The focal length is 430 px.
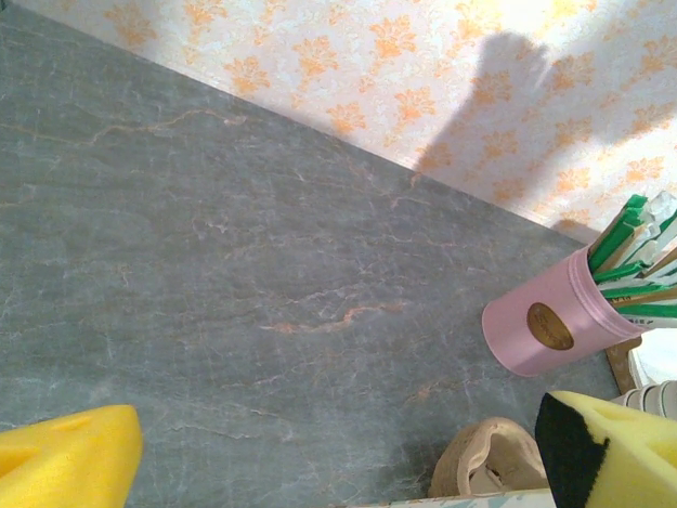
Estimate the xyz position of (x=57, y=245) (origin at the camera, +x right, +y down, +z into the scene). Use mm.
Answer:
(-246, -8, 366)

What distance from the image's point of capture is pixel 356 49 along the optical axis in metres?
0.511

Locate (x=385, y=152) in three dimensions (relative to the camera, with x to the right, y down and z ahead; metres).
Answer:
(0.069, -0.150, 0.631)

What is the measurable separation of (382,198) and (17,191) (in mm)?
410

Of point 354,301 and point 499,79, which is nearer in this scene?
point 354,301

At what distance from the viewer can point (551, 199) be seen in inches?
27.16

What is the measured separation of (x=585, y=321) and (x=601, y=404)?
0.401 meters

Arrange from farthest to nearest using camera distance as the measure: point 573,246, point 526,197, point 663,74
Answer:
point 573,246 → point 526,197 → point 663,74

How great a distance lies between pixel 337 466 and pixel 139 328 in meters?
0.210

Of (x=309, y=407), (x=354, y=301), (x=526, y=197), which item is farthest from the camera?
(x=526, y=197)

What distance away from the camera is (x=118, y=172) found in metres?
0.429

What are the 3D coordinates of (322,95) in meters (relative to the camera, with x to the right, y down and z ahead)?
(-0.021, -0.209, 0.562)

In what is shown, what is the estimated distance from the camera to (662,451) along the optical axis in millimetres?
69

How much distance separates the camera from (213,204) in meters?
0.461

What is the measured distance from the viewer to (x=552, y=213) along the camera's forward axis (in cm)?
71.7

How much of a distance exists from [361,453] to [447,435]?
0.343 feet

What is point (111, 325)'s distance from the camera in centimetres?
35.1

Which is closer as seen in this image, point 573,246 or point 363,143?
point 363,143

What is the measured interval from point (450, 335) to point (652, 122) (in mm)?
398

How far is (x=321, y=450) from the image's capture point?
374 millimetres

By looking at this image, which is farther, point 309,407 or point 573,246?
point 573,246

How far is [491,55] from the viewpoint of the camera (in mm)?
509

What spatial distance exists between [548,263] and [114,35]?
693 millimetres
